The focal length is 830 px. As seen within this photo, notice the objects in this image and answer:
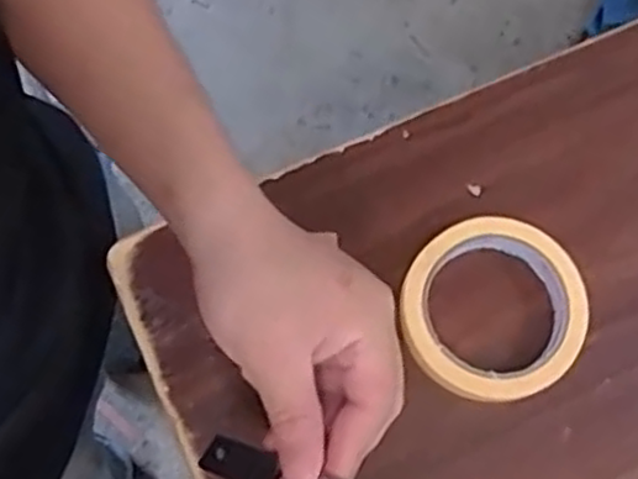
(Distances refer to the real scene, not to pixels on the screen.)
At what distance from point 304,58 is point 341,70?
0.268 ft

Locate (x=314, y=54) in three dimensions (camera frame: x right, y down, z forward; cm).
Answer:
(-1.0, -36.2, 162.5)

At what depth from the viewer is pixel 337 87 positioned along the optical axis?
1.603 meters

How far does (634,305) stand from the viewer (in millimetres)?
485

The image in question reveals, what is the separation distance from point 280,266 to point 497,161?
0.223 m

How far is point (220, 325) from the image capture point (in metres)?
0.335

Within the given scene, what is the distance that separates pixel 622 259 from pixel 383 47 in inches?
45.93

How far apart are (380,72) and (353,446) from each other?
1.326 meters

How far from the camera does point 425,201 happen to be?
50.2cm

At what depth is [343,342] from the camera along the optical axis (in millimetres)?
329

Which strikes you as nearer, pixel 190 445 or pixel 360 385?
pixel 360 385

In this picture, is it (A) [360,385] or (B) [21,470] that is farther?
(B) [21,470]

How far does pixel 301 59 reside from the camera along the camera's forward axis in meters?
1.631

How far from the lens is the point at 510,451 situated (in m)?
0.459

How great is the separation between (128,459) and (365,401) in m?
1.043

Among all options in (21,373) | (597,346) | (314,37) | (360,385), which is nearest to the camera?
(360,385)

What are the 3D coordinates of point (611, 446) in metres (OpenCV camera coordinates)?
(0.161, 0.114, 0.461)

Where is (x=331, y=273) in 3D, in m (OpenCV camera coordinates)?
(0.005, 0.014, 0.334)

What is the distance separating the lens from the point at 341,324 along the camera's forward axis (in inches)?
12.94

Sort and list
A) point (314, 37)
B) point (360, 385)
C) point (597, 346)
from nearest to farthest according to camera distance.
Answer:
point (360, 385) → point (597, 346) → point (314, 37)

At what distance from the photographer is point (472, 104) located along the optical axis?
1.712ft

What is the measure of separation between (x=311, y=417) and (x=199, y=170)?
110 mm

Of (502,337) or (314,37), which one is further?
(314,37)
